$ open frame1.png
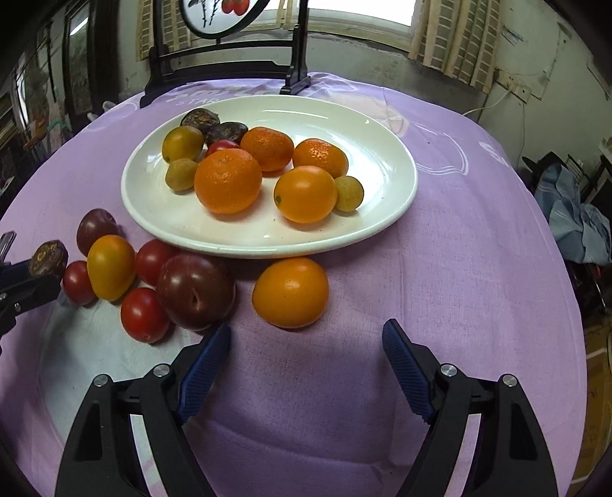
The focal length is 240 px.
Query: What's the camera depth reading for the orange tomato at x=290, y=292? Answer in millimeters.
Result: 106
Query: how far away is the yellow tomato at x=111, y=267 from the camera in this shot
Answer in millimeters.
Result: 103
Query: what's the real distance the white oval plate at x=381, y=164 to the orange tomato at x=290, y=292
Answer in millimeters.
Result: 166
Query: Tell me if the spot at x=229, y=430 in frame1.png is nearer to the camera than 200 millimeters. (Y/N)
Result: Y
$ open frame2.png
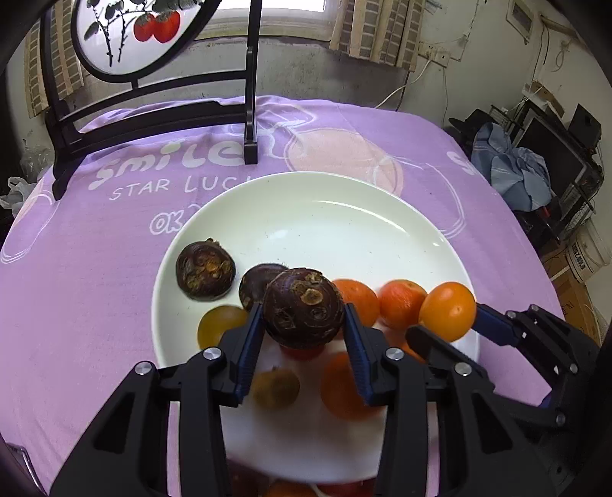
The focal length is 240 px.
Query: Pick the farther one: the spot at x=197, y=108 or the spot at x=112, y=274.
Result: spot at x=197, y=108
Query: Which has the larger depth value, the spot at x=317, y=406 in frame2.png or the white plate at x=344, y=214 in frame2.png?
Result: white plate at x=344, y=214 in frame2.png
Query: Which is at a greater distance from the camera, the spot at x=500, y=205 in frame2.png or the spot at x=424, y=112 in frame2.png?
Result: spot at x=424, y=112 in frame2.png
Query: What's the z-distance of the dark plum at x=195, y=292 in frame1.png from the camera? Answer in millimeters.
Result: 97
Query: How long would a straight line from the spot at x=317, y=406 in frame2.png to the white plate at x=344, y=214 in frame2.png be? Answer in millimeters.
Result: 172
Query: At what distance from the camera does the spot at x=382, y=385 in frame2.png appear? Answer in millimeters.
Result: 66
